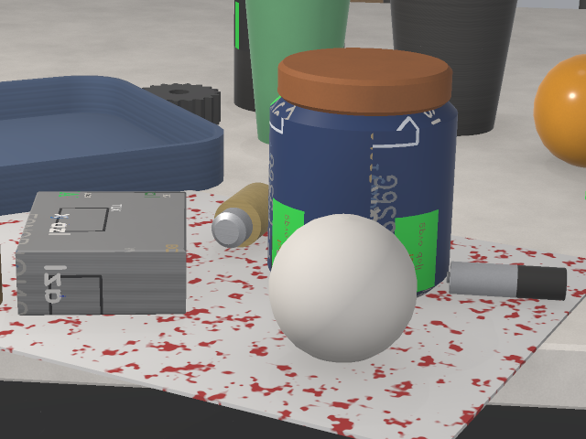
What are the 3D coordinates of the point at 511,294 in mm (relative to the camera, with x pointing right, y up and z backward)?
(94, -32, -597)

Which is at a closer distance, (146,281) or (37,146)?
(146,281)

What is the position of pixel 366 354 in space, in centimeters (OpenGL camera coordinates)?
(2.7, -5.0, -51.6)

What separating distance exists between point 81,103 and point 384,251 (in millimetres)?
444

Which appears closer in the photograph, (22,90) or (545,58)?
(22,90)

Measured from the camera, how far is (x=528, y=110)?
0.957 m

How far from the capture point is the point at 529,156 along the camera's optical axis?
2.746ft

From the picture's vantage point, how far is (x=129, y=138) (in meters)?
0.848

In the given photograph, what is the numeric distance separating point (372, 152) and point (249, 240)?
11.4 cm

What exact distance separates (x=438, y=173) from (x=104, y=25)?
72.4 cm

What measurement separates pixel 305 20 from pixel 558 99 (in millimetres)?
154

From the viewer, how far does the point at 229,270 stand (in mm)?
629

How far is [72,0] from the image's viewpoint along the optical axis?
4.534 ft

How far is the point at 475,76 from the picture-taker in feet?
2.848

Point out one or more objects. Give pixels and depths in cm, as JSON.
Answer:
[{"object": "plug", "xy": [242, 217], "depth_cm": 64.5}, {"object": "jar", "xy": [365, 148], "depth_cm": 56.3}]

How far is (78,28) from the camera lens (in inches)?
48.37

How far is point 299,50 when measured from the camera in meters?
0.823

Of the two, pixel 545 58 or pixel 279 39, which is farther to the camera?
pixel 545 58
